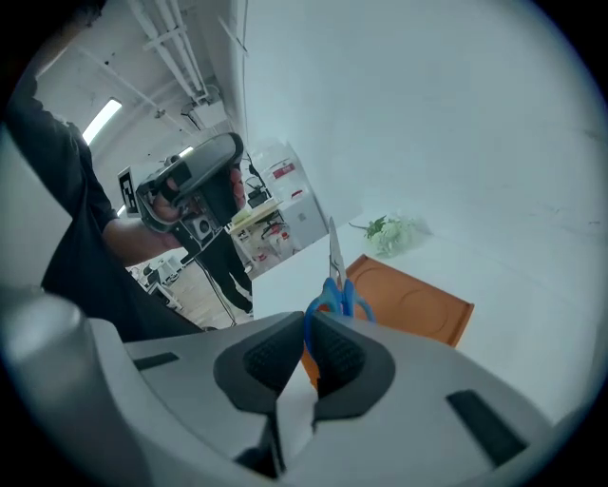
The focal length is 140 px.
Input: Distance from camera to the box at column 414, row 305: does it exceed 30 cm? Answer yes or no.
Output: No.
